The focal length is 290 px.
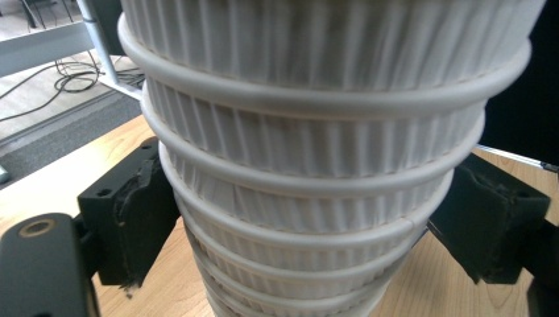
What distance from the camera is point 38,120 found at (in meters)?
1.511

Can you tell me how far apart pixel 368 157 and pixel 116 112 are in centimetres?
181.0

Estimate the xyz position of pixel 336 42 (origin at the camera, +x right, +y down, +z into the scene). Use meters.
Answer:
(0.006, -0.013, 0.032)

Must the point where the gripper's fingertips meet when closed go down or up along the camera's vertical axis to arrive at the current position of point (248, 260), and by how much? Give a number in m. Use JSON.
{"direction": "down", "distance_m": 0.019}

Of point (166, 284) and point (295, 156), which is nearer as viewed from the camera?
point (295, 156)

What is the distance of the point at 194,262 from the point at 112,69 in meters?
1.826

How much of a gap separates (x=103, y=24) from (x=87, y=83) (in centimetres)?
43.7

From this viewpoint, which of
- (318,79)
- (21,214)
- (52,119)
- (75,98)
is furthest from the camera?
(75,98)

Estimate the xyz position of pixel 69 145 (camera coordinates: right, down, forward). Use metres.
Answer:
(-1.013, -0.062, 1.367)

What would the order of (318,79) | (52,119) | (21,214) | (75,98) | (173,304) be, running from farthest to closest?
(75,98), (52,119), (21,214), (173,304), (318,79)

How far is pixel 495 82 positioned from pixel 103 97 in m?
2.014

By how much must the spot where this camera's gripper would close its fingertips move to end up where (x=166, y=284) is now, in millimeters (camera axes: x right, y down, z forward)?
(-110, 109, 140)

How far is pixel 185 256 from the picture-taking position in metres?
0.272

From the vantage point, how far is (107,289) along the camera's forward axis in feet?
0.812

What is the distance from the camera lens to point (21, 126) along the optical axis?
4.819 ft

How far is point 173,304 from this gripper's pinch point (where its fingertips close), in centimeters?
20.2

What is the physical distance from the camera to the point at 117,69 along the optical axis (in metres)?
1.954

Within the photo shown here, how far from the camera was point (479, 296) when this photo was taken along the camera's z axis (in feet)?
0.821

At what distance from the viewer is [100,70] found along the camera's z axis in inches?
75.54

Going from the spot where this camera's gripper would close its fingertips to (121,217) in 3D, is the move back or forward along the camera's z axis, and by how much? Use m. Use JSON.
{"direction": "back", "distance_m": 0.045}

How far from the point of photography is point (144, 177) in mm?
76

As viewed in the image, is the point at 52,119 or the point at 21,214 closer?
the point at 21,214

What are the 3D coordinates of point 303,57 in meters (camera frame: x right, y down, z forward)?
(0.003, -0.012, 0.034)

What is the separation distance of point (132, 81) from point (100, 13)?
1.339 ft

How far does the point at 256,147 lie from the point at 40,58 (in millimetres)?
1864

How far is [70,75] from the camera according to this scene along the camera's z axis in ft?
6.145

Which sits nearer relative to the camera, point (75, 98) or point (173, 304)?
point (173, 304)
